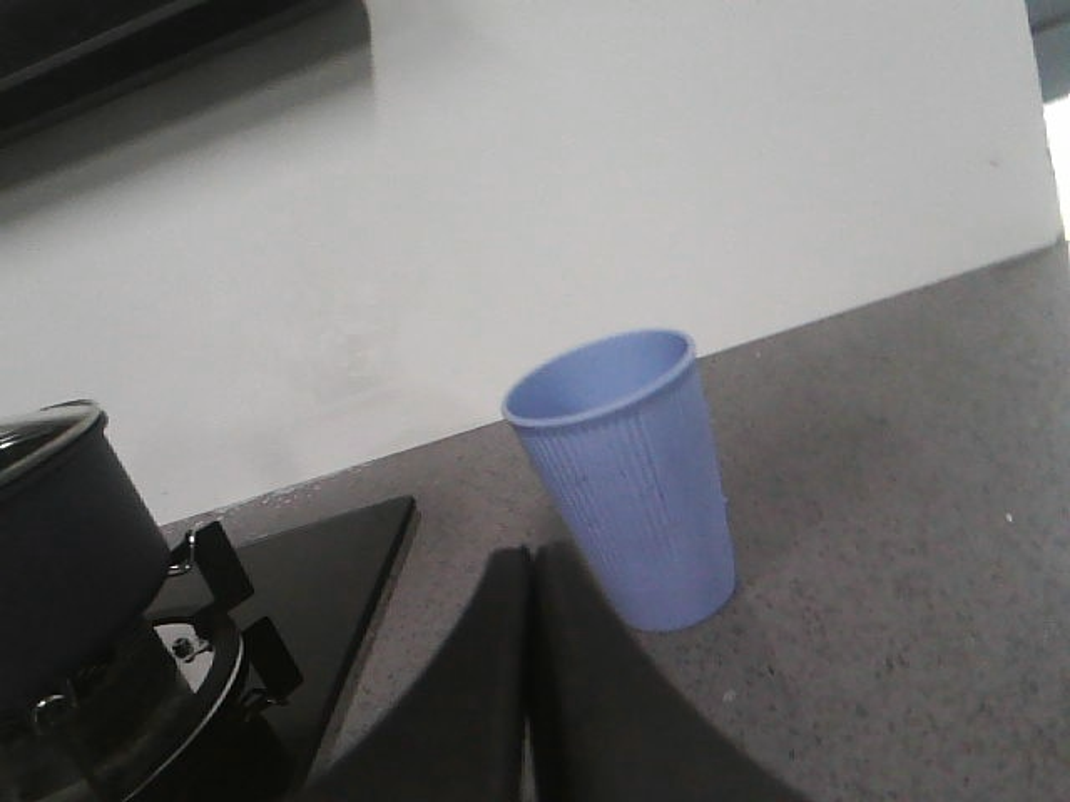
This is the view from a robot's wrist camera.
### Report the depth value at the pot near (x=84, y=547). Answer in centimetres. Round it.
The depth is 35 centimetres.

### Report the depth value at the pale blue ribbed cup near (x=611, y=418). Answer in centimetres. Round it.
The depth is 29 centimetres.

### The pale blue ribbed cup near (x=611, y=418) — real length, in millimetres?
122 millimetres, roughly.

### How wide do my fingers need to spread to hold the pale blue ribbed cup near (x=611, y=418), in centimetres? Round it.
Probably around 6 centimetres.

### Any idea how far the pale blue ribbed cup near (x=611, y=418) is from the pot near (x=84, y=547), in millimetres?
Estimated: 231 millimetres.

